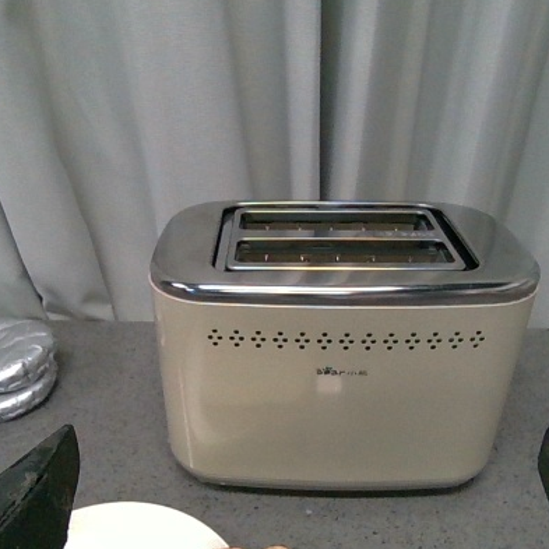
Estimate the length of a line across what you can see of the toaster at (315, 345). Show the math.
Real size ≈ 22.7 cm
Edge pixels: (158, 345), (520, 345)
Size in pixels = 520 − 158 = 362 px
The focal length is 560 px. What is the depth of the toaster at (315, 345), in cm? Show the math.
Depth = focal length × real size / size in pixels = 560 × 22.7 / 362 = 35.1 cm
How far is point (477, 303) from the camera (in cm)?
32.2
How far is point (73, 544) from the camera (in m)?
0.38
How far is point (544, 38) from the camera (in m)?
0.51
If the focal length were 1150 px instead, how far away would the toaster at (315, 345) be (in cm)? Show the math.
Depth = focal length × real size / size in pixels = 1150 × 22.7 / 362 = 72.1 cm
